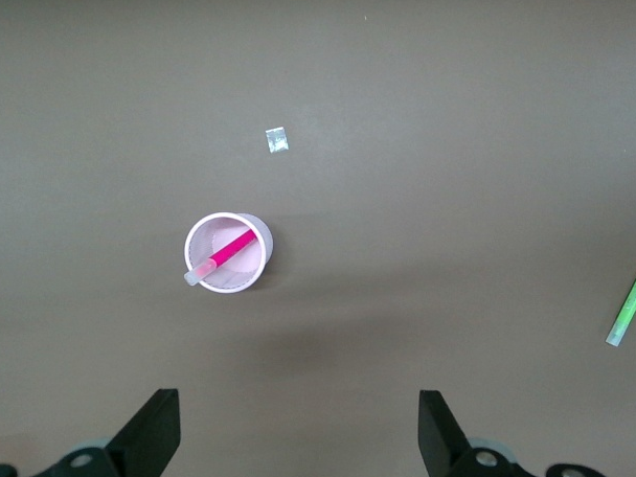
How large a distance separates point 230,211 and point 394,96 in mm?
260

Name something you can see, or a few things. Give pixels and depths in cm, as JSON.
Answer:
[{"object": "pink cup", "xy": [227, 253], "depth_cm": 47.5}]

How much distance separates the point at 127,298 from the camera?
55.2 cm

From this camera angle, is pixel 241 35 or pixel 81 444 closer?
pixel 241 35

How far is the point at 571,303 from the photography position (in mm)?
551

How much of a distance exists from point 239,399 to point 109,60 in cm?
47.9

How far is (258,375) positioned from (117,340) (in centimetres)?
20.0

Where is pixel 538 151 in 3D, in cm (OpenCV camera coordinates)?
(29.1, -11.5, 52.8)

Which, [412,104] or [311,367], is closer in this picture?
[412,104]

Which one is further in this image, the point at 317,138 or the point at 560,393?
the point at 560,393

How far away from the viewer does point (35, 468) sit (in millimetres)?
580

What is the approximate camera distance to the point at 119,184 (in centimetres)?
53.5

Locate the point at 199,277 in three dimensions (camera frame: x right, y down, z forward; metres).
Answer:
(-0.129, 0.043, 0.443)

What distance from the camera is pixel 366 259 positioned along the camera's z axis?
1.788 feet

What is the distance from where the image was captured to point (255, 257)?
536mm

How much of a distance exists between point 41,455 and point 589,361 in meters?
0.794

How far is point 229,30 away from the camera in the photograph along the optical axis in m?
0.512

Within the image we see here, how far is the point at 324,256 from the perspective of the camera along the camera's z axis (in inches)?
21.44
